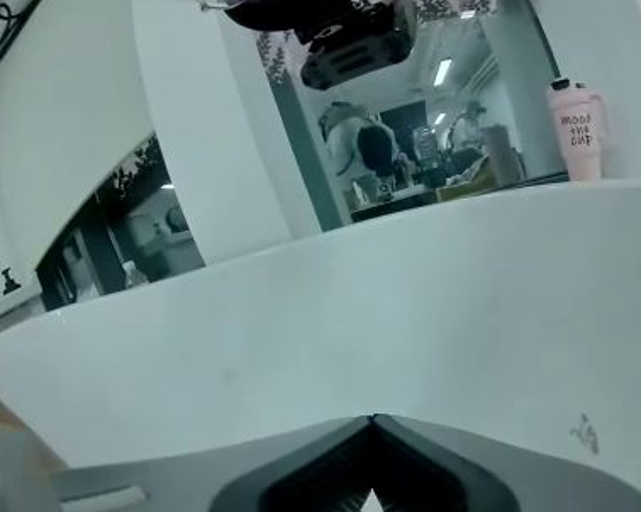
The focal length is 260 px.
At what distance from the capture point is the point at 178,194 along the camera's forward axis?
50.7 cm

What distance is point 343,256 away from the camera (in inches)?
14.26

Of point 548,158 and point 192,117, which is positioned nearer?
point 192,117

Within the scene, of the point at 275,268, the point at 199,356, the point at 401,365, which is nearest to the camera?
the point at 401,365

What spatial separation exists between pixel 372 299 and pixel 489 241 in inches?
6.65

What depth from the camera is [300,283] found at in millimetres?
390

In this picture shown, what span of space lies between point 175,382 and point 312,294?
403 mm

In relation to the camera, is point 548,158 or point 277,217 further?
point 548,158

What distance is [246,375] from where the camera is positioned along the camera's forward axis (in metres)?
0.45

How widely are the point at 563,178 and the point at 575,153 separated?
24.2 centimetres

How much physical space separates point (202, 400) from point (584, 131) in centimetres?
99.0

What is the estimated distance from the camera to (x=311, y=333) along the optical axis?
0.39 m

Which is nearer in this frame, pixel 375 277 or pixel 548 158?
pixel 375 277

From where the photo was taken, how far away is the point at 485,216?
9.69 inches

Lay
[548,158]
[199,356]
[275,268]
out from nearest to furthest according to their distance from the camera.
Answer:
[275,268] → [199,356] → [548,158]

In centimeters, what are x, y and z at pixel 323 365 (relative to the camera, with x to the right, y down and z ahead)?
(0.0, 17.3, 38.7)

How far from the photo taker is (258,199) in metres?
0.47

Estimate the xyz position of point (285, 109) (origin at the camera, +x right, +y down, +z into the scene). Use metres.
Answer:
(-0.122, -0.465, 0.791)

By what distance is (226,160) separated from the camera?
0.46 m

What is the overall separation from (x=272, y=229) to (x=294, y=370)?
0.814ft

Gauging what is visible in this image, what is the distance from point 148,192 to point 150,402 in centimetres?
83.5

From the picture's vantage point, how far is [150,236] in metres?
1.11

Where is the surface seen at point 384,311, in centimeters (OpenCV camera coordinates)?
(8.5, 7.4, 33.2)
